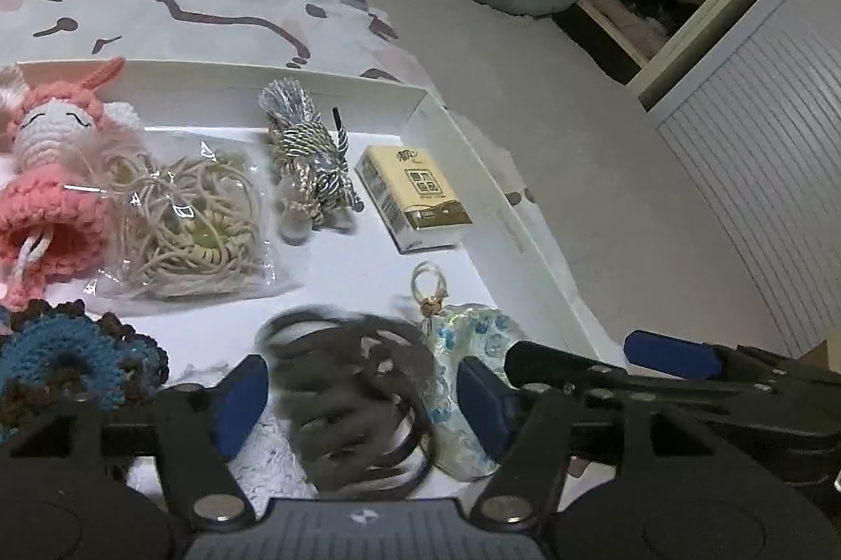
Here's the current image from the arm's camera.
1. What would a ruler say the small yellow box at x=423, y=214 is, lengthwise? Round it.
~8 cm
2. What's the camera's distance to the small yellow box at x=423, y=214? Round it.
~30 cm
